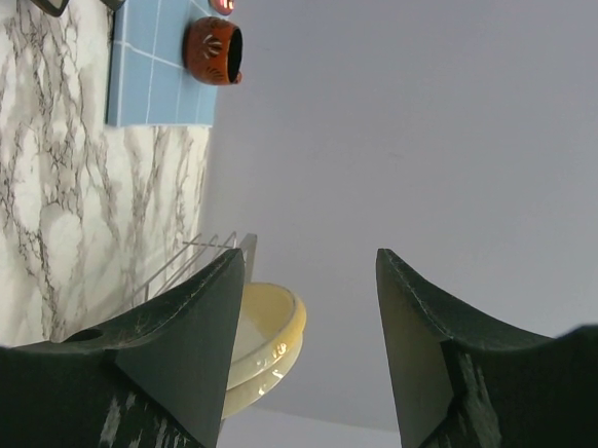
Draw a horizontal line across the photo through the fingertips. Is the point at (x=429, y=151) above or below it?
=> above
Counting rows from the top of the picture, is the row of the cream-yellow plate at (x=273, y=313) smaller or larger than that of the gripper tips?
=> larger
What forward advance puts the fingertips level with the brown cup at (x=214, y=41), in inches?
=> 14.8
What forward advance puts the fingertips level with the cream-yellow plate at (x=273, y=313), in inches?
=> 3.8
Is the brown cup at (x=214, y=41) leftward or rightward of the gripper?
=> left
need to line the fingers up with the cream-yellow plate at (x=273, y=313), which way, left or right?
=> left
